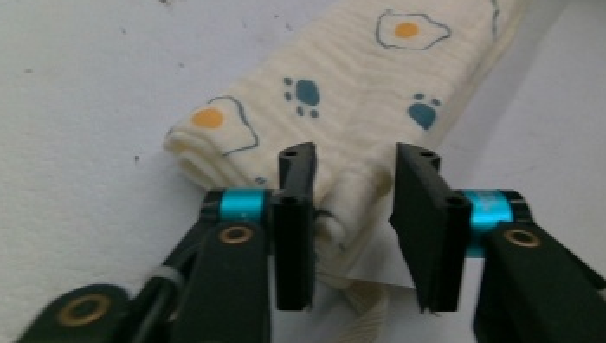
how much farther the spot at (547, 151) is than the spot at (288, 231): 3.4 inches
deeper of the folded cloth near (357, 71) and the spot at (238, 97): the folded cloth near (357, 71)
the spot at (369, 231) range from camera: 4.1 inches
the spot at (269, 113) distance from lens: 4.4 inches
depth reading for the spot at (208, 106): 4.2 inches
